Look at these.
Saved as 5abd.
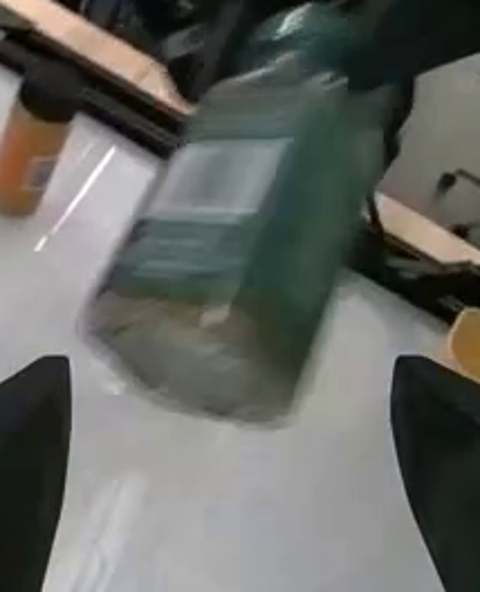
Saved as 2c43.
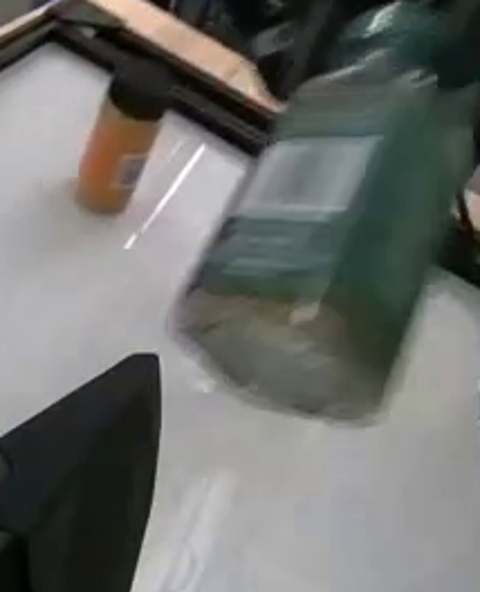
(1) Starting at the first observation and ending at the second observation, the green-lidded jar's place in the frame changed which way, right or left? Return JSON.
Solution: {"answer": "right"}
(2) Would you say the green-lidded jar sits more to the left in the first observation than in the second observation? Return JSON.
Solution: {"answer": "yes"}
